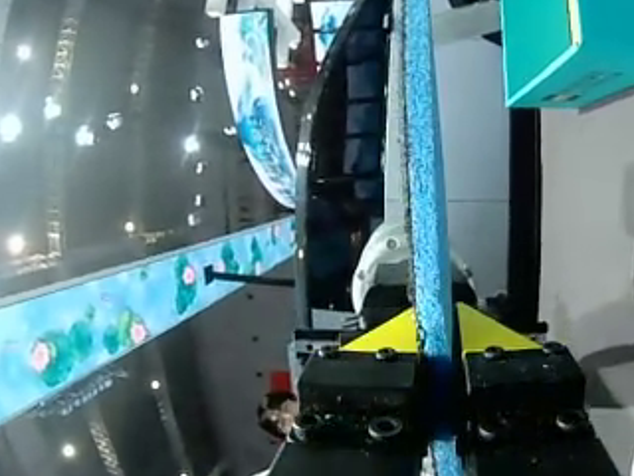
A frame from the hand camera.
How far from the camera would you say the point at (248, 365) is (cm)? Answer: 705.4 centimetres.
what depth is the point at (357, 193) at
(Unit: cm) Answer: 287.0 centimetres.
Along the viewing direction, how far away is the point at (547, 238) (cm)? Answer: 85.2 centimetres.
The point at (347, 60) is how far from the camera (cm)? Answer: 262.8 centimetres.
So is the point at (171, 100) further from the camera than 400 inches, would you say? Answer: No.
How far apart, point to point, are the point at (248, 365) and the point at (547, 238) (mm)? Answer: 6818 millimetres.
